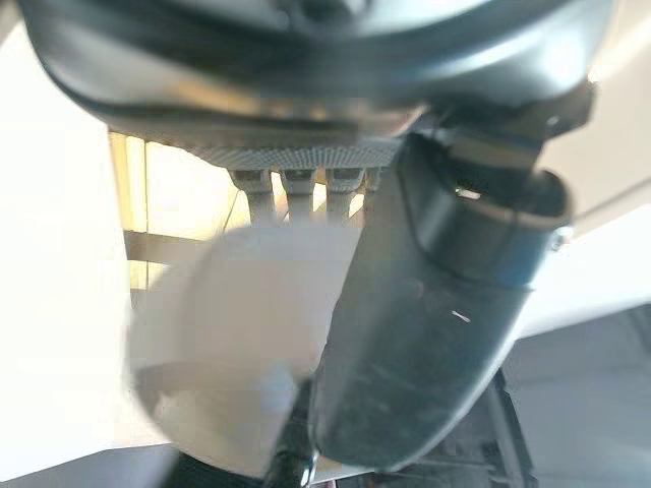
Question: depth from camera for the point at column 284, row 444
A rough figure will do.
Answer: 10 centimeters.

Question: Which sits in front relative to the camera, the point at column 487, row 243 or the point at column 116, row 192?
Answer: The point at column 487, row 243.

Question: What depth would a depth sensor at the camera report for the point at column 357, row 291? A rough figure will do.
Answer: 6 centimeters.

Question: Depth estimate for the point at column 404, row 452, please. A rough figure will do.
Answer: 7 centimeters.

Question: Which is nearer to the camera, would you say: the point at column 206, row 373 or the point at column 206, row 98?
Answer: The point at column 206, row 98.

